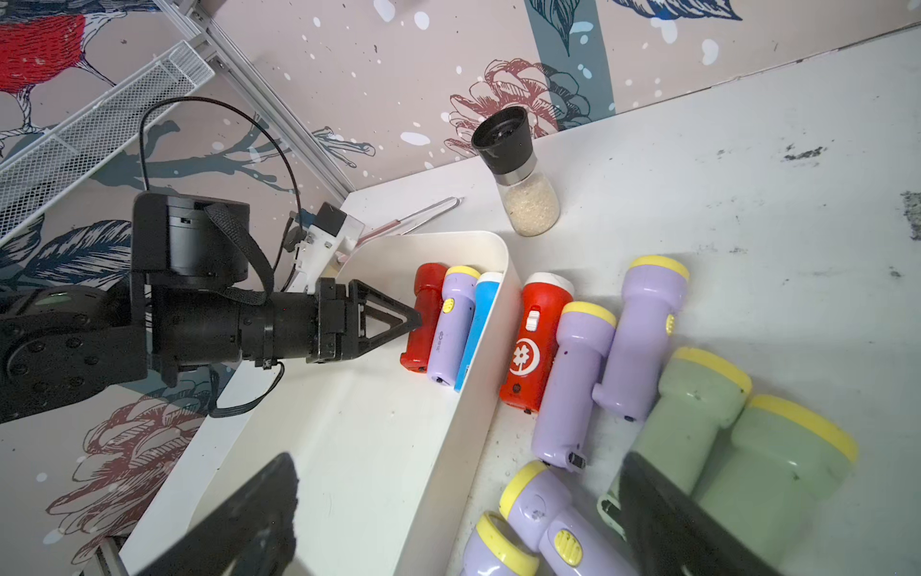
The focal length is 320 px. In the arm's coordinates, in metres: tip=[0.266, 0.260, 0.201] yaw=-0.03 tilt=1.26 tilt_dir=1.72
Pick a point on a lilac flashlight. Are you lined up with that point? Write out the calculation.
Lilac flashlight: pixel (657, 274)
Spot straight below the gripper: (577, 540)
Offset right in the picture ≈ 0.101 m
Offset up in the picture ≈ 0.153 m
Picture right, in the arm's axes = (cos(yaw), sin(yaw)) = (cos(-0.03), sin(-0.03)) = (1.000, -0.030)
Picture up, in the arm's axes = (-sin(yaw), cos(yaw)) = (0.030, 1.000)
Move = offset right × picture right + offset up × picture up = 0.101 × (1.000, -0.030) + 0.153 × (0.030, 1.000) = (0.106, 0.150) m
Goal = tip + move = (0.266, 0.260) + (0.106, 0.150) = (0.372, 0.410) m
Distance to move = √(0.106² + 0.150²) = 0.184 m
Lined up (within 0.02 m)? 0.184 ≥ 0.02, so no
